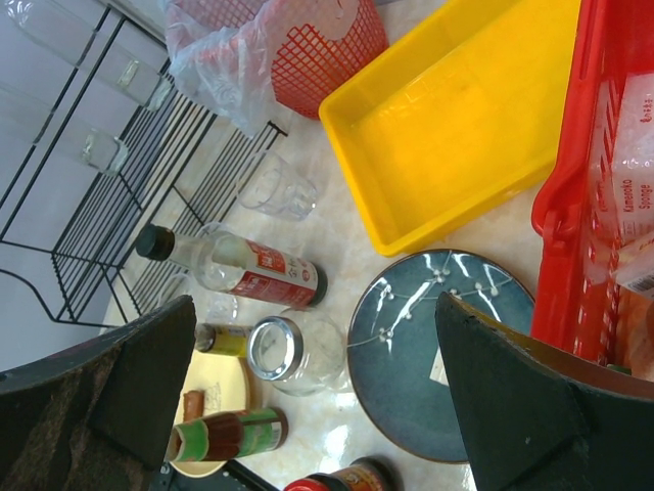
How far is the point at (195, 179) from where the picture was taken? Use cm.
Close to 76.1 cm.

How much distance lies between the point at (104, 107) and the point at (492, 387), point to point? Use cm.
About 94.3 cm, straight-line.

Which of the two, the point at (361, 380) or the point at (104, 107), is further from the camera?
The point at (104, 107) is further away.

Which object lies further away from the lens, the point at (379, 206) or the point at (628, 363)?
The point at (379, 206) is the farther one.

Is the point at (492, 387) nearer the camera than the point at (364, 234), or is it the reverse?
The point at (492, 387) is in front.

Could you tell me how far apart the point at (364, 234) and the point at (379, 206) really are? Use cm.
Roughly 5.1 cm.

